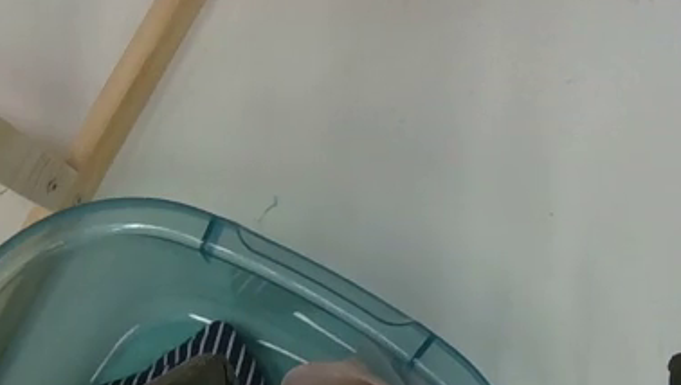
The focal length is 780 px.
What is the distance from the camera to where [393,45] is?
0.43 meters

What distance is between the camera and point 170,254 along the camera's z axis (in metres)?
0.35

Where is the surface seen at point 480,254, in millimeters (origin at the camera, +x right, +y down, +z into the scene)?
(72, 32, 395)

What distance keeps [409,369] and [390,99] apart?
0.563ft

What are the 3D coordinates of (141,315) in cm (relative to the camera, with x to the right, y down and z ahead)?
(-9.8, 6.2, 40.2)

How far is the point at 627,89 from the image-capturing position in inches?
16.29

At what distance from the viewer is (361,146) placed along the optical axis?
0.42 meters

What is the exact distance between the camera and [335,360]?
368mm

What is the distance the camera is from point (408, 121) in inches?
16.59

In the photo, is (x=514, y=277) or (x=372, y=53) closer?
(x=514, y=277)

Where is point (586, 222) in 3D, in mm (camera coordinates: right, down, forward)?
(129, 15, 394)

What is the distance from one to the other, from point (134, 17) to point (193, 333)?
0.586ft

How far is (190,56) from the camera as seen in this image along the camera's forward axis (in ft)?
1.46

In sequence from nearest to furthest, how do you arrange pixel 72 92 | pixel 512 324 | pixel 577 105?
pixel 512 324 → pixel 577 105 → pixel 72 92

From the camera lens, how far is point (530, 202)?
0.40m

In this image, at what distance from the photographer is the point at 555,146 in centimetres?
40.9

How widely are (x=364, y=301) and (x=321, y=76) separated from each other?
0.524 feet

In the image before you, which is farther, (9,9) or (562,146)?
(9,9)

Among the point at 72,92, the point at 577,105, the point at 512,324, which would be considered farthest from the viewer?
the point at 72,92

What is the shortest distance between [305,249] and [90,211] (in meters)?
0.11

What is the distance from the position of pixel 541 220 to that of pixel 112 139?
0.743 ft

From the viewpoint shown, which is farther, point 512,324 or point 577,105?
point 577,105

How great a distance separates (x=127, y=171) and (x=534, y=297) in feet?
0.73
